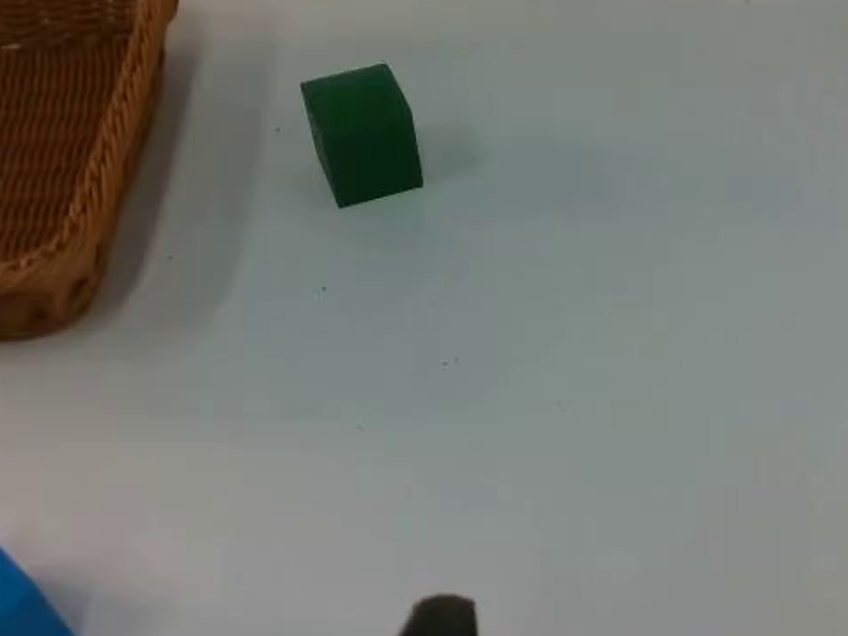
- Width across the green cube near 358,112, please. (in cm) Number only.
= 5.0
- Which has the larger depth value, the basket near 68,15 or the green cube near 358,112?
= basket
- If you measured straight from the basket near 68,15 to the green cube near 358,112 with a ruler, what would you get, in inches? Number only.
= 9.5
